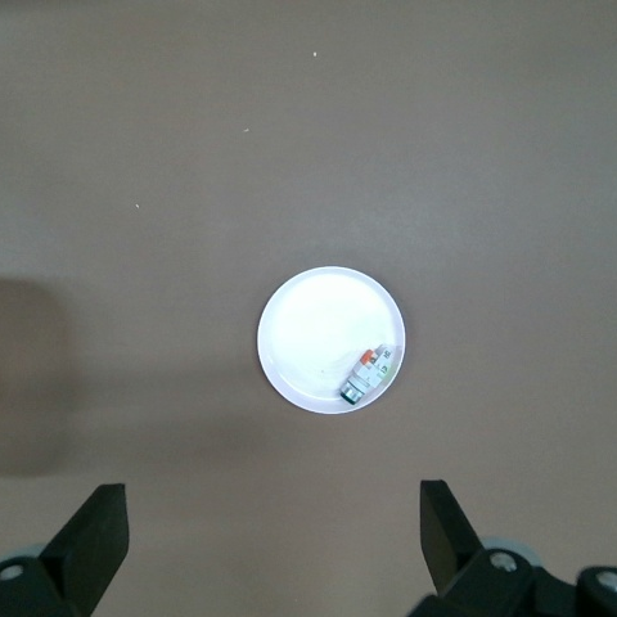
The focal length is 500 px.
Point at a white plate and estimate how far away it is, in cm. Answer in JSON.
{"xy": [330, 314], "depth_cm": 63.3}
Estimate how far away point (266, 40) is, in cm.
62.2
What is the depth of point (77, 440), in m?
0.639
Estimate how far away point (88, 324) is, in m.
0.634
